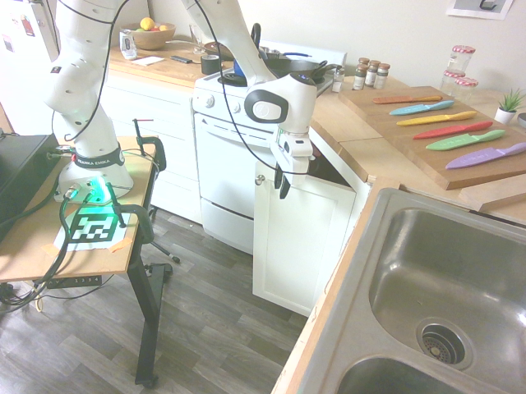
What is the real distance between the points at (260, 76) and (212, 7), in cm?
22.5
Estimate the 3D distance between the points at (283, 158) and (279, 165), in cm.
6.3
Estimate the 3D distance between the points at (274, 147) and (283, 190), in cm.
13.0
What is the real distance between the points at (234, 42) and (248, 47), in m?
0.042
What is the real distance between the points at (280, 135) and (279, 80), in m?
0.138
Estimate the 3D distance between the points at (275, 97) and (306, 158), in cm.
17.1
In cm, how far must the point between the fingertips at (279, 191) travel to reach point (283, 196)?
3.1
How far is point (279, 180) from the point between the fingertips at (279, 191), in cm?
3.3
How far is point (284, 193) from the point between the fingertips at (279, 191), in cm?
3.8
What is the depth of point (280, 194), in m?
0.949
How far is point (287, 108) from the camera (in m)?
0.783
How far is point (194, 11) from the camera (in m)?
0.672
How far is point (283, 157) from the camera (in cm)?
89.6
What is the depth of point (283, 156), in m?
0.890
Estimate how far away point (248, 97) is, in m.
0.782
